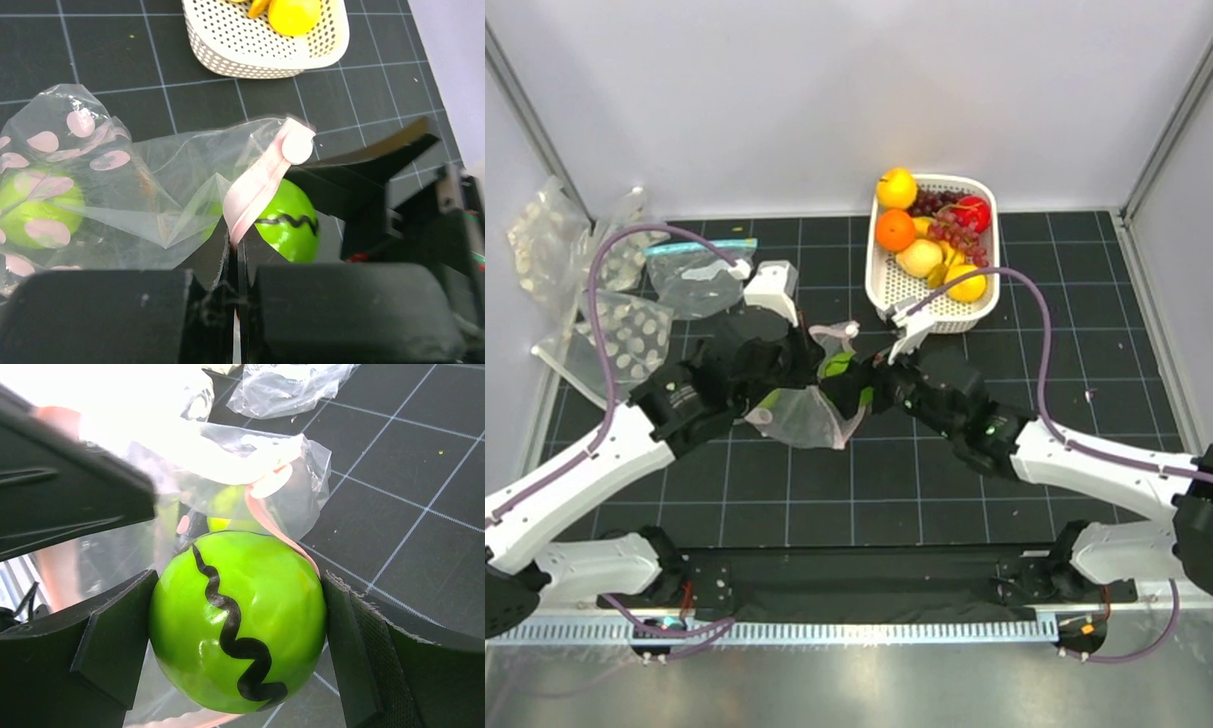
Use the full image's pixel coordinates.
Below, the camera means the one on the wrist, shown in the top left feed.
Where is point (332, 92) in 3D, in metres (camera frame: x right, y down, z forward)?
(0.154, -0.158, 0.512)

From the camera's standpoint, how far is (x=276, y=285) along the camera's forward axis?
3.3 cm

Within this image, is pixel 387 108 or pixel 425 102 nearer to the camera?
pixel 387 108

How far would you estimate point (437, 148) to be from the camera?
0.585 m

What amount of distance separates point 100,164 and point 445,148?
24.68 inches

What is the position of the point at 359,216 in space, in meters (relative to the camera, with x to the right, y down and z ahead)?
(0.088, 0.025, 0.225)

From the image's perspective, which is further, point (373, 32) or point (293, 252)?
point (373, 32)

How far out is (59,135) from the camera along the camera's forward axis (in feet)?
1.056

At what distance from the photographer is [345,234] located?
233 mm

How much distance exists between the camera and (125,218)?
330 mm

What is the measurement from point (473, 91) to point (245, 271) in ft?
2.417

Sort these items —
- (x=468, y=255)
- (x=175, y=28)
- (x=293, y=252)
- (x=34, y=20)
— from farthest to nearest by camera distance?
1. (x=175, y=28)
2. (x=34, y=20)
3. (x=293, y=252)
4. (x=468, y=255)

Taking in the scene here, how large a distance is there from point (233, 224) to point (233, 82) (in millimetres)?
373

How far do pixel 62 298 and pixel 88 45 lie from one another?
43.6 centimetres

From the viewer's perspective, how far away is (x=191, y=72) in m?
0.425

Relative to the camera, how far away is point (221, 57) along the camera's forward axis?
37.7cm

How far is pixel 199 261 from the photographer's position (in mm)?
87

